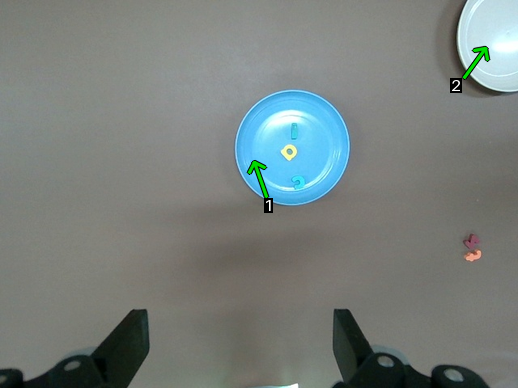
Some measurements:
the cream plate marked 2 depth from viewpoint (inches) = 21.0
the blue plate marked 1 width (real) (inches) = 7.8
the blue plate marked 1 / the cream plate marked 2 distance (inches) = 17.4
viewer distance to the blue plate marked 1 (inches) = 21.8
